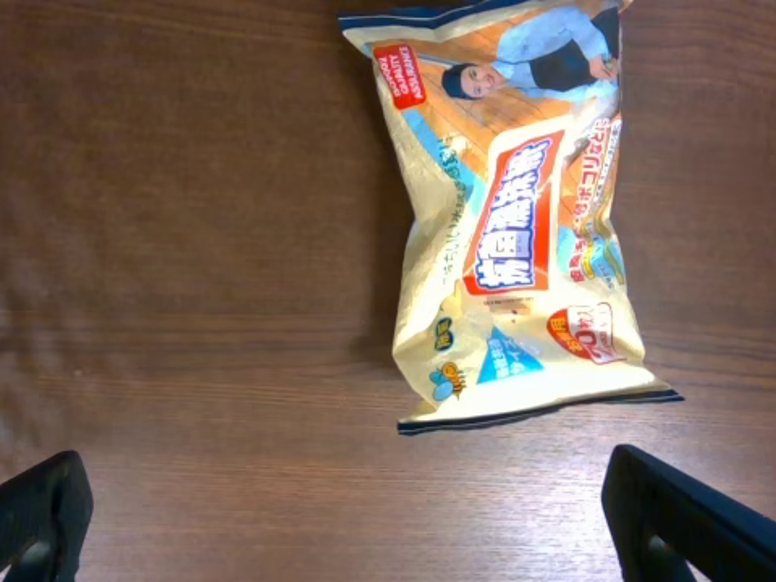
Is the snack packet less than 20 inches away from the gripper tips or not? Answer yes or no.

yes

